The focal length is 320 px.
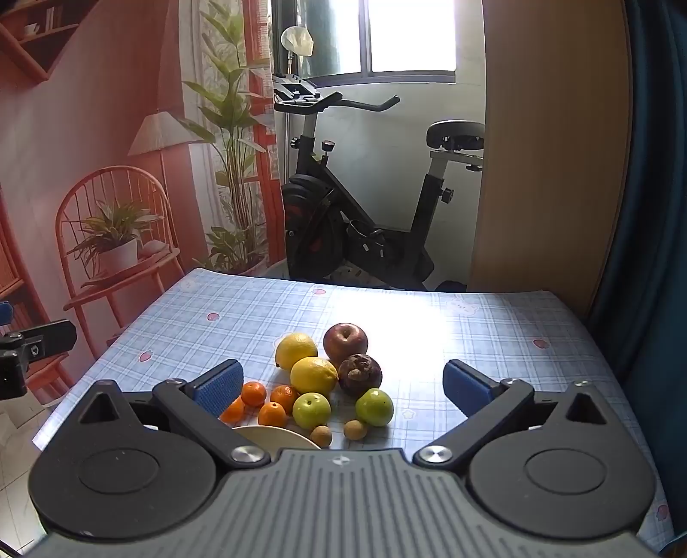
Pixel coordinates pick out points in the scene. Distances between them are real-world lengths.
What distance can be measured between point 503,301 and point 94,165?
1.120 m

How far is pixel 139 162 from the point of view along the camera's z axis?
2.622 feet

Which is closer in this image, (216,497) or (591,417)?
(216,497)

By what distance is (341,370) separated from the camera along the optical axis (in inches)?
16.40

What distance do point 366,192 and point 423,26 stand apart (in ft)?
2.919

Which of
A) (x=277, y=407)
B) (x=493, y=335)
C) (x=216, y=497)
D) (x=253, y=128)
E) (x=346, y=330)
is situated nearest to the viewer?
(x=216, y=497)

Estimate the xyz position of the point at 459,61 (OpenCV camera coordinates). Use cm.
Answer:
(46.4, -88.2, 98.3)

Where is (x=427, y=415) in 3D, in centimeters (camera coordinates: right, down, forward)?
(11.2, 17.3, 38.9)

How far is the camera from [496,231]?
65.1cm

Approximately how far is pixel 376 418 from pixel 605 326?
1.843 ft

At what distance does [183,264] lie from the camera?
1.053 m

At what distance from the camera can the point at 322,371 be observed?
0.403 m

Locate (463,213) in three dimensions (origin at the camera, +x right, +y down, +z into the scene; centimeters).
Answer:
(53.0, -31.1, 131.0)

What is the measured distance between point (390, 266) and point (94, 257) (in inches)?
41.80

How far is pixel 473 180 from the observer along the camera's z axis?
1.211 m

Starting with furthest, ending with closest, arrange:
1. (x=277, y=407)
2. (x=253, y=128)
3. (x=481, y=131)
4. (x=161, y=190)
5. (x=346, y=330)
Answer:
(x=253, y=128) > (x=161, y=190) > (x=481, y=131) > (x=346, y=330) > (x=277, y=407)

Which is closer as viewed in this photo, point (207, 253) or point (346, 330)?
point (346, 330)

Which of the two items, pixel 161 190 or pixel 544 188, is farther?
pixel 161 190

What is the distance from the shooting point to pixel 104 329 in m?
0.846

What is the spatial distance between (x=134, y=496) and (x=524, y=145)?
27.92 inches

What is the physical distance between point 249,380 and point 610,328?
0.721 m

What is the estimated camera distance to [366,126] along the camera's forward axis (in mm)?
1362

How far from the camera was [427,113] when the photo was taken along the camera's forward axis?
3.820 feet
